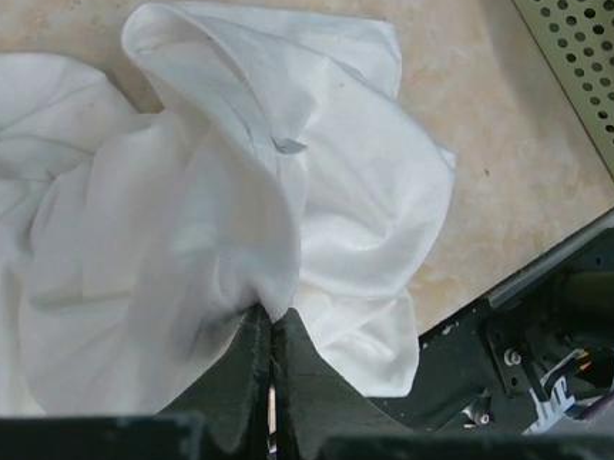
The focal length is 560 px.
**what's the real distance the spot at pixel (334,261) to the spot at pixel (510,328)
Round it.**
about 20 cm

**what's the real distance the spot at pixel (312,429) to the spot at pixel (171,174)
Round it.**
about 17 cm

**what's the real distance the spot at pixel (269,319) to the spot at pixel (211,245)
Round it.**
about 3 cm

**Depth estimate for the spot at pixel (389,326), please. Round it.**
about 38 cm

**how far past the spot at pixel (312,429) is the spot at pixel (334,261), depth-wise
Round it.**
about 24 cm

**The spot at pixel (269,319) is how far from the camera? Round it.**
about 14 cm

**camera distance: the spot at pixel (211,245) less than the spot at pixel (171,174)? (yes/no)**
yes

**How far from the camera would you say the spot at pixel (510,328) is? Round it.**
about 45 cm

